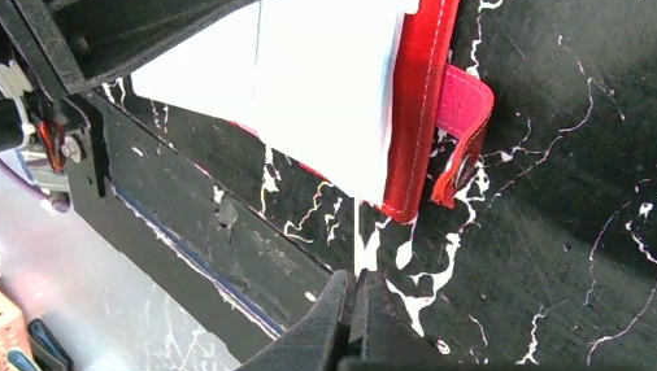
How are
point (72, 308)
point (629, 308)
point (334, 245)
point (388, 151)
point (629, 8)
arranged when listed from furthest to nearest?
point (72, 308), point (334, 245), point (388, 151), point (629, 308), point (629, 8)

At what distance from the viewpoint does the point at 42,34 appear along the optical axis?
146 mm

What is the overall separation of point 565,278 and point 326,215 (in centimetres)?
10.9

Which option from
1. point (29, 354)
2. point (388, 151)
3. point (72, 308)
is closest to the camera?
point (388, 151)

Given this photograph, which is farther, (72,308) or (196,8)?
(72,308)

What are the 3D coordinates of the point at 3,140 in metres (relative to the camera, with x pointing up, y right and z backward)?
(0.030, -0.225, -0.416)

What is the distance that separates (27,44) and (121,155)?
240 mm

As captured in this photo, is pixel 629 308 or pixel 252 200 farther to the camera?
pixel 252 200

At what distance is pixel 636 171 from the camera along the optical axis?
0.148 m

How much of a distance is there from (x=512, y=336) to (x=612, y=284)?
0.047m

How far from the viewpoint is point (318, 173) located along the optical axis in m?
0.242

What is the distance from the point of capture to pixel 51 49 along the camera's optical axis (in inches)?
5.87

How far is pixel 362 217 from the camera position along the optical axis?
0.762ft

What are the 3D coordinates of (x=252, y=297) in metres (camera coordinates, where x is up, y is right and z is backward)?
(-0.064, -0.042, -0.323)

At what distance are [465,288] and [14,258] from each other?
601 millimetres

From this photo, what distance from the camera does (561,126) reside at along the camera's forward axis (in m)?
0.159

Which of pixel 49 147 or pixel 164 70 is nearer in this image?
pixel 164 70

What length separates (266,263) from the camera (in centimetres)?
30.0

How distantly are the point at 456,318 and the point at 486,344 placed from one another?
1.5cm

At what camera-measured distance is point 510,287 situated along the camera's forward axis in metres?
0.191

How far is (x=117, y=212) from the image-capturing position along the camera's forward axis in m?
0.405

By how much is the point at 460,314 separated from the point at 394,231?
0.137 feet

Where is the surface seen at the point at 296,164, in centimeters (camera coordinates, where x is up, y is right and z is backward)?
(0.9, -1.3, -25.0)
